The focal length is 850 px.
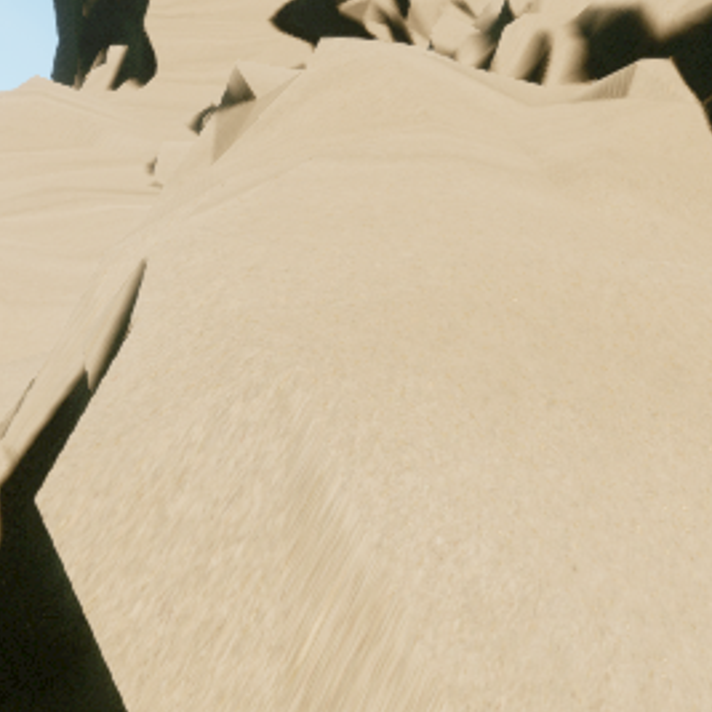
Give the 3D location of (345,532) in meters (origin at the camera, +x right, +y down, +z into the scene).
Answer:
(-0.01, 0.25, 1.31)

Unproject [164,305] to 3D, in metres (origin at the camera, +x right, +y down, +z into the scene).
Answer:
(-0.39, -0.11, 1.75)

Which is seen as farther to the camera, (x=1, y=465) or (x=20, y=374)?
(x=20, y=374)

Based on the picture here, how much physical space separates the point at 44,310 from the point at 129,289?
11.0ft

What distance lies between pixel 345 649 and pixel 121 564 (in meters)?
0.36

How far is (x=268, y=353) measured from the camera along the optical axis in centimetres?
150

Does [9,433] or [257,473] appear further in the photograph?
[9,433]

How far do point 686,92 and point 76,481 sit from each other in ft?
14.0

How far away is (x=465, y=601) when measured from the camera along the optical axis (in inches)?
49.8

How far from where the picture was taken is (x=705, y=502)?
1.61 m

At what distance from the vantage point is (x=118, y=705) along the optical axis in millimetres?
2195

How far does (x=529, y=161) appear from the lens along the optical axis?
12.3ft

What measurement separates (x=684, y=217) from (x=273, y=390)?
2.57 meters

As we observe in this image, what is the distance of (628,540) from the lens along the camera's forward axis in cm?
145

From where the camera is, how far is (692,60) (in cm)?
506

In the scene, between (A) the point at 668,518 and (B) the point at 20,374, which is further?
(B) the point at 20,374

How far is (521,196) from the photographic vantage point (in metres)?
2.86

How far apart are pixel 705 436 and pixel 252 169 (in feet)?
7.19

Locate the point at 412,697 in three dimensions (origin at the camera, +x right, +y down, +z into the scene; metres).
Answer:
(0.07, 0.43, 1.19)

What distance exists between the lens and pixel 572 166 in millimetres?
3486

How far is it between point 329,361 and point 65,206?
6.47 m

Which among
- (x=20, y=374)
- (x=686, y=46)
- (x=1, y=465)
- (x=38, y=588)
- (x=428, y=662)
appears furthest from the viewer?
(x=686, y=46)

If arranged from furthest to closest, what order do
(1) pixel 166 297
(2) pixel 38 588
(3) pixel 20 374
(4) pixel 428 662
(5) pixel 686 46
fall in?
(5) pixel 686 46, (3) pixel 20 374, (2) pixel 38 588, (1) pixel 166 297, (4) pixel 428 662
